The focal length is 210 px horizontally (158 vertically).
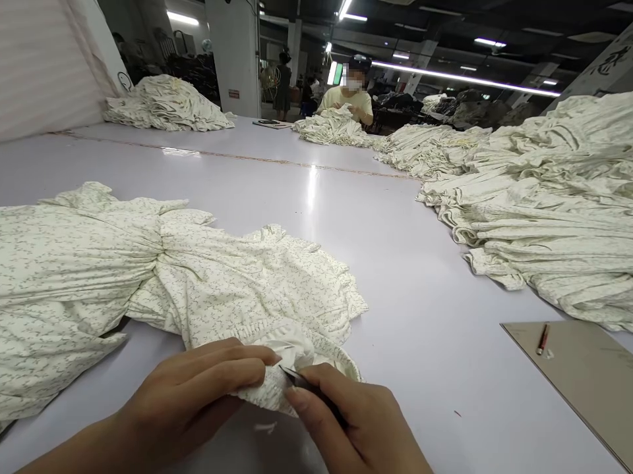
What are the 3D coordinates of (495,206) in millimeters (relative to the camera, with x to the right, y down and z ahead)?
(511, -116, 607)

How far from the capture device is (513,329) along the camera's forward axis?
428 mm

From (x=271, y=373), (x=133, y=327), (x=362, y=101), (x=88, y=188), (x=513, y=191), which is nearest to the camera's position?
(x=271, y=373)

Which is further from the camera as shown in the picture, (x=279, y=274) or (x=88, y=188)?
(x=88, y=188)

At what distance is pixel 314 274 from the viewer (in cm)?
32.6

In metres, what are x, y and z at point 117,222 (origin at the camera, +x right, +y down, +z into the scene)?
(-0.270, -0.026, 0.269)

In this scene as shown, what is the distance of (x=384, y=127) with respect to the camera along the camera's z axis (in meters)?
4.642

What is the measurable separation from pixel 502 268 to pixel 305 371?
1.995ft

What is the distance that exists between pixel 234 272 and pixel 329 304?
15.5 centimetres

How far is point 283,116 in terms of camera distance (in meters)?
4.613

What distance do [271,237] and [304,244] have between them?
0.239 feet

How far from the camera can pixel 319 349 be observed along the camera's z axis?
0.881ft

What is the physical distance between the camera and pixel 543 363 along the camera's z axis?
0.378m

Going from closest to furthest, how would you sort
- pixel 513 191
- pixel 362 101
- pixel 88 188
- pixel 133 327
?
1. pixel 133 327
2. pixel 88 188
3. pixel 513 191
4. pixel 362 101

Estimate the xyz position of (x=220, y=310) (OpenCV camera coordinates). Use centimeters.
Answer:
(-12.9, 12.9, 27.0)

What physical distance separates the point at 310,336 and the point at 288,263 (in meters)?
0.142

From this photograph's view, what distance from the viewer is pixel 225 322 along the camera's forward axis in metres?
0.258

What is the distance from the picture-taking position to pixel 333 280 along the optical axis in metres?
0.327

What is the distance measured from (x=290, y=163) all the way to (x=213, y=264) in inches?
33.01

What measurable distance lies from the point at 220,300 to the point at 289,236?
0.228m

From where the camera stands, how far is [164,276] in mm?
297
